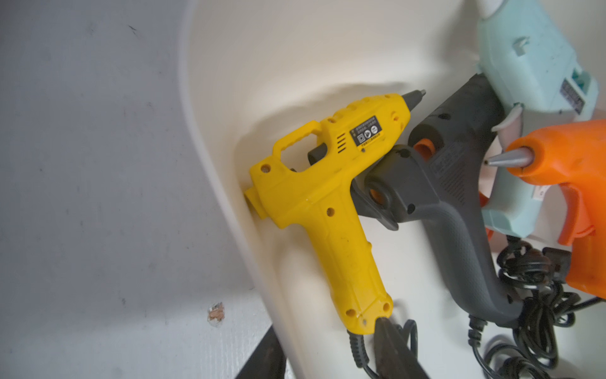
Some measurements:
[request] Depth estimate for the yellow gun, please. Answer in mm. A rough figure will do. Leave out the unit.
[reply] 106
[request] I'm trying to figure out if the spot at pixel (113, 131) or the spot at pixel (508, 120) is closer to the camera. Which?
[reply] spot at pixel (113, 131)
[request] Where in the image can you see a black gun?
[reply] (459, 197)
[request] Quick one: depth of the pale blue gun? Answer in mm. A rough figure will do. Leave out the unit.
[reply] 122
[request] What distance is there between the spot at pixel (407, 250) and the spot at pixel (470, 314)? Answer in mm. A rough figure will do. Leave out the unit.
[reply] 65
